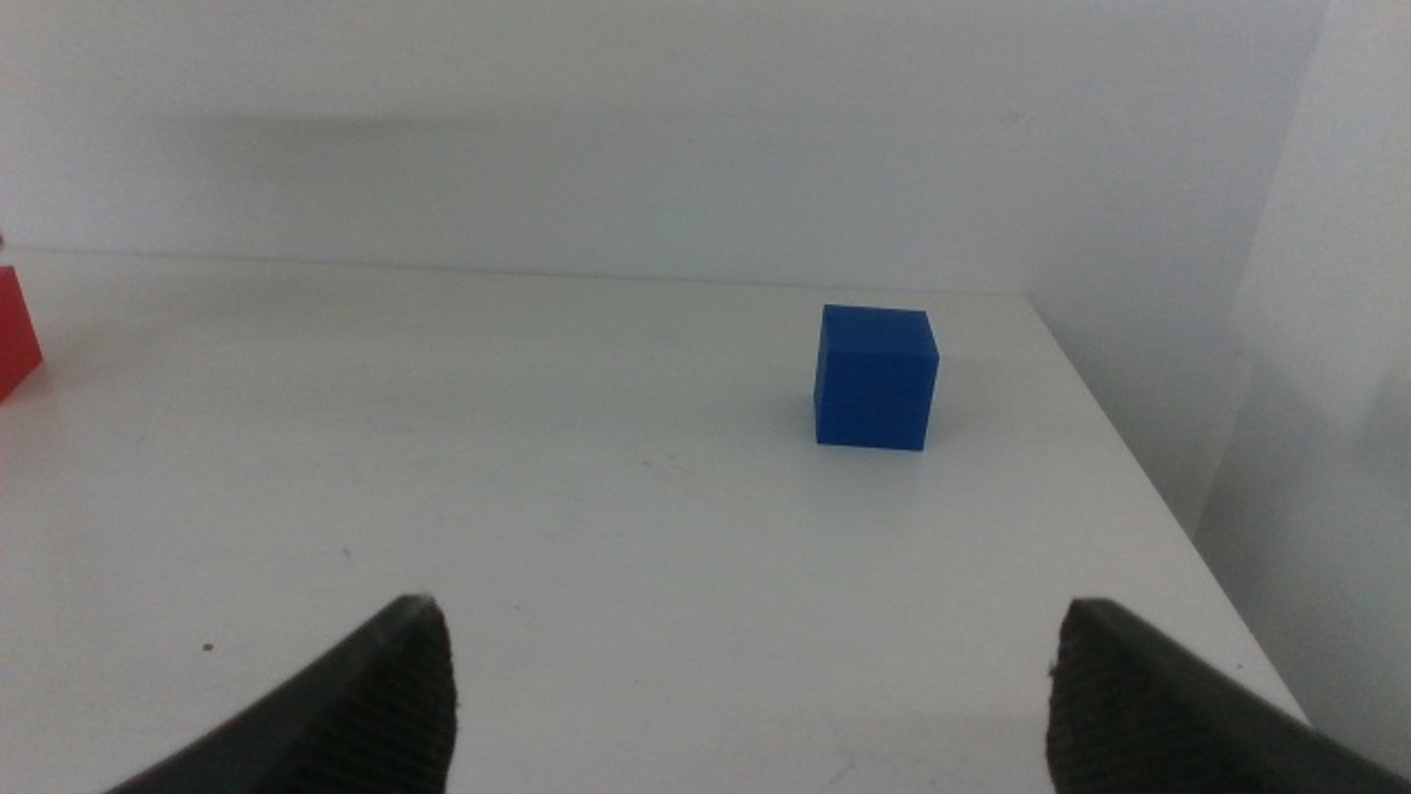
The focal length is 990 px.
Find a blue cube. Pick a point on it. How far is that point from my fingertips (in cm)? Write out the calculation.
Where the fingertips would meet: at (752, 671), depth ≈ 11.9 cm
Blue cube: at (876, 378), depth ≈ 45.0 cm
Forward = object depth - fingertip depth = 45.0 - 11.9 = 33.1 cm
Right of the fingertips ≈ 7.6 cm
Down from the fingertips ≈ -4.3 cm
Distance = √(forward² + right² + down²) = √(33.1² + 7.6² + (-4.3)²) = 34.2 cm
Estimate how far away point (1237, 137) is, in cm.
59.5
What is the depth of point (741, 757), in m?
0.30
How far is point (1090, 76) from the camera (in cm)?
58.3
